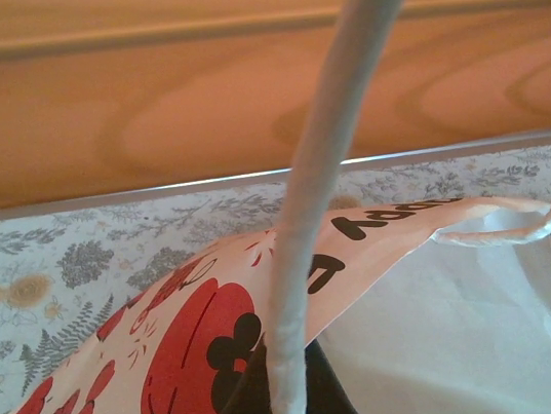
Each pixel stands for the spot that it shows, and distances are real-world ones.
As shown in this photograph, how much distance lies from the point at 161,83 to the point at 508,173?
453mm

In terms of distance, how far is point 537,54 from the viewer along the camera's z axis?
52.2 centimetres

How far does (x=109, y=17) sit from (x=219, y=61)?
11.7 cm

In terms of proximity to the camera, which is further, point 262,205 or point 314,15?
point 262,205

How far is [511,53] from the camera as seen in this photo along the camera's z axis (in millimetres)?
514

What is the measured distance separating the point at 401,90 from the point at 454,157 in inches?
4.79

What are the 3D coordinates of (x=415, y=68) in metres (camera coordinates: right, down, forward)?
(0.176, -0.175, 0.502)

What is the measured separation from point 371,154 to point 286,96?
0.16 meters

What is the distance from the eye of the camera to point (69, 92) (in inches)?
17.31

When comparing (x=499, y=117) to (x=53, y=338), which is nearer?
(x=53, y=338)

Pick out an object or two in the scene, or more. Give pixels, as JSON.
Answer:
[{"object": "white cord handle", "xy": [325, 181]}]

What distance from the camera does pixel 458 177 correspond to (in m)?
0.52

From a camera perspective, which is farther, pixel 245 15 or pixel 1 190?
pixel 1 190

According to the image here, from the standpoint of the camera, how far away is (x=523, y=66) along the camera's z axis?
20.90 inches

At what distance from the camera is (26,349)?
0.36 m

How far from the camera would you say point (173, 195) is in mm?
510

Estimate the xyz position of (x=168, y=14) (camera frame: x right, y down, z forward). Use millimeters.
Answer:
(-108, -194, 406)

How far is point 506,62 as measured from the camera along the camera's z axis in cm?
52.1
